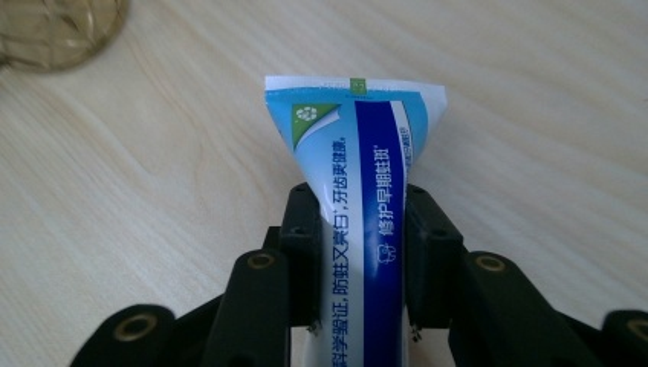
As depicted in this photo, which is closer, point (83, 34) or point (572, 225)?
point (572, 225)

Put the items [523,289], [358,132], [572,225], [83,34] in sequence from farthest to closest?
1. [83,34]
2. [572,225]
3. [358,132]
4. [523,289]

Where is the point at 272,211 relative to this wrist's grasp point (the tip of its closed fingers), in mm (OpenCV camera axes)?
(-29, 3, 19)

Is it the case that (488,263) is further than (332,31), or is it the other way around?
(332,31)

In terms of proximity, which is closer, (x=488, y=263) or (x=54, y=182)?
(x=488, y=263)

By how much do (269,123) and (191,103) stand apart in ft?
0.120

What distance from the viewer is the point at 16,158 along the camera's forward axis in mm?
145

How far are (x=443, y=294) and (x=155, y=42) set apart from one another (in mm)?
160

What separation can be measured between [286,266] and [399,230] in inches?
1.22

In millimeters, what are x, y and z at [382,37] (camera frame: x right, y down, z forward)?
(27, -65, 146)

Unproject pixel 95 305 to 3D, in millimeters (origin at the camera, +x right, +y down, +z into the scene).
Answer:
(-88, 47, 128)

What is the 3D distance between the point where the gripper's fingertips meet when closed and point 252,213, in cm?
4.2

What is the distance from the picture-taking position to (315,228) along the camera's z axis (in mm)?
80

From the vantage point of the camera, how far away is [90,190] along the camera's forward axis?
13.9cm

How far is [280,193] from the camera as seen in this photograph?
0.133 metres

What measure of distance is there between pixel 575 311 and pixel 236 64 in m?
0.164

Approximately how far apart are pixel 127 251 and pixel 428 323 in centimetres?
11.7

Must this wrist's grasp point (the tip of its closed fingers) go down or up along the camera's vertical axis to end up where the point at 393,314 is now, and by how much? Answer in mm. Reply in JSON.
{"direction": "down", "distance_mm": 24}

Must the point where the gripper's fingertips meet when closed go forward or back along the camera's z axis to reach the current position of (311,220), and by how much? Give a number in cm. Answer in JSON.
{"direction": "back", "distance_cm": 3.2}

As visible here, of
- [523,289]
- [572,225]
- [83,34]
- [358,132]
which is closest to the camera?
[523,289]

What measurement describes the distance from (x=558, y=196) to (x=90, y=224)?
0.609 ft

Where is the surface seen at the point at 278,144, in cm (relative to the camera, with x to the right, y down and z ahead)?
(-1.8, -1.7, 13.8)

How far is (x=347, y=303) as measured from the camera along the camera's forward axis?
81 mm

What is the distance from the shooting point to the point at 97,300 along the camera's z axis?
129 millimetres

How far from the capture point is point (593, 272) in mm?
118

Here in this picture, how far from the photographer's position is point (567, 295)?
117mm

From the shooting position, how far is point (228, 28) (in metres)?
0.152
